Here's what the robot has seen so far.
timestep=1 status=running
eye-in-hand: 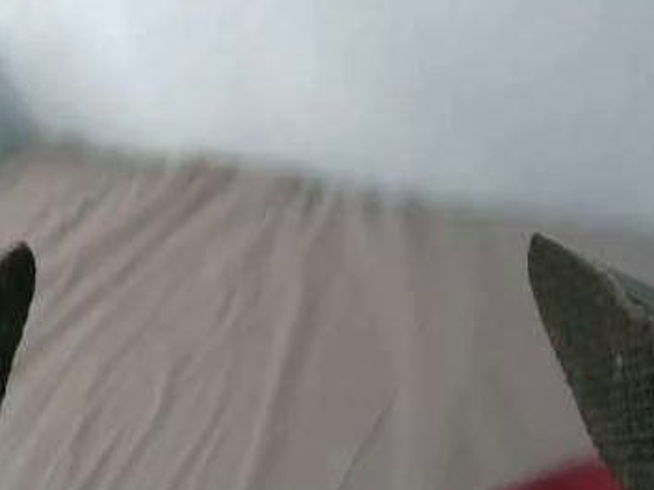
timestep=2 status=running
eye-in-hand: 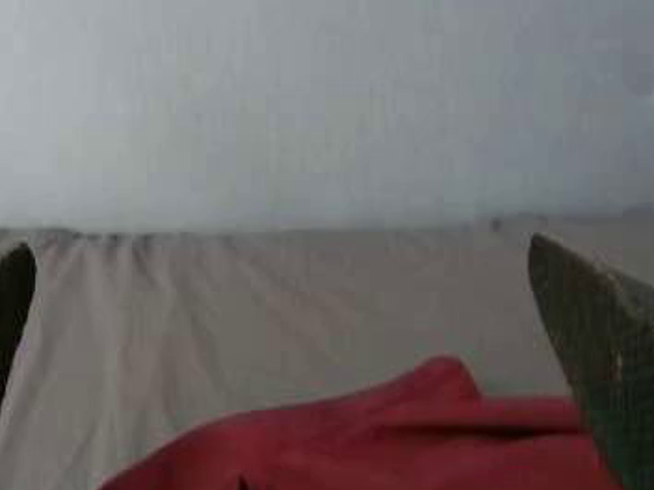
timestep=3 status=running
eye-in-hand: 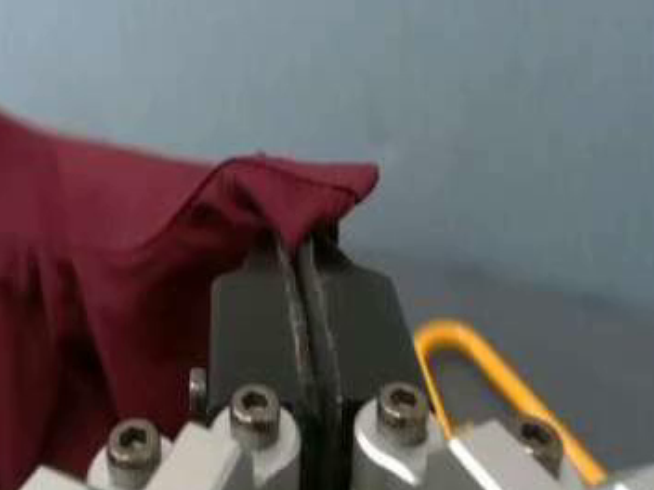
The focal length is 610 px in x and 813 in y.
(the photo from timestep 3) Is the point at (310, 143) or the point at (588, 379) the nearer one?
The point at (588, 379).
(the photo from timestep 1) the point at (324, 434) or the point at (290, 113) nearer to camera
The point at (324, 434).
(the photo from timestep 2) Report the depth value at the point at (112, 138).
0.647 m.
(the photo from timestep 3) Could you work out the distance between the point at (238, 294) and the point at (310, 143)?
0.402 m.
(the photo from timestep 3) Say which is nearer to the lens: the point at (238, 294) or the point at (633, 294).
The point at (238, 294).
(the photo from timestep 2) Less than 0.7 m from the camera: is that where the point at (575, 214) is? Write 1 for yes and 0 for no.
1
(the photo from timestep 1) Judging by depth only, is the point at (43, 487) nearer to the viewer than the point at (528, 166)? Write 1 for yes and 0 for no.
1
